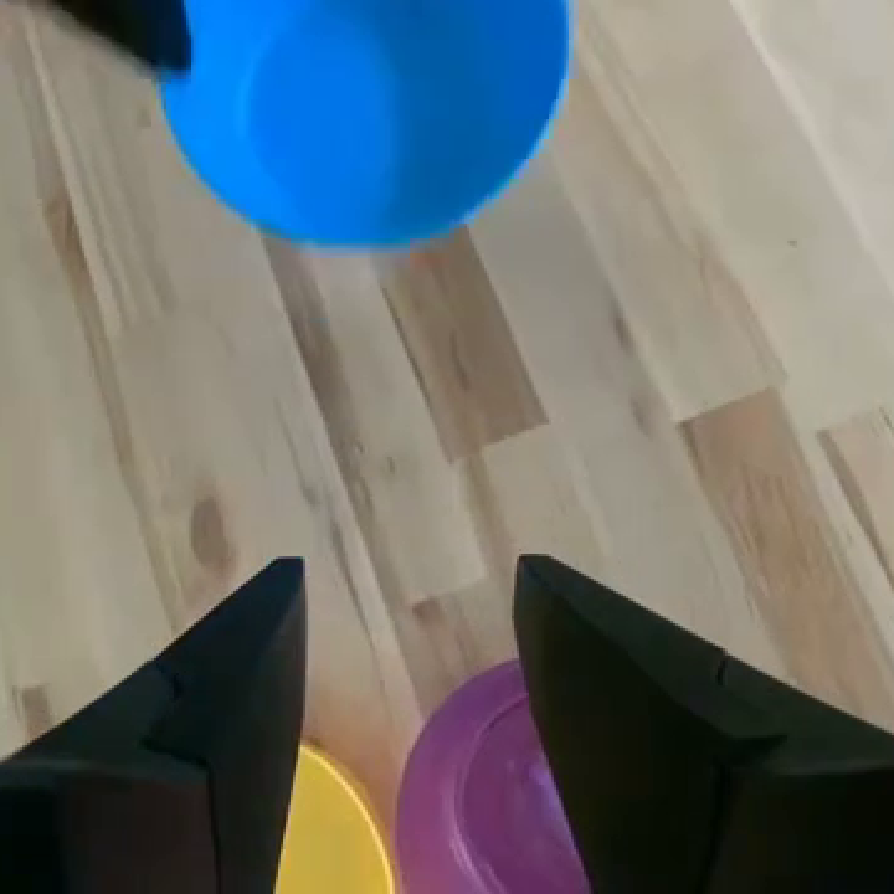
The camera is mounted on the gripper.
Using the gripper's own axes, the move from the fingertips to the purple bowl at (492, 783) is 4 cm right, 17 cm down and 15 cm forward.
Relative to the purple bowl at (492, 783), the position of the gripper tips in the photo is higher.
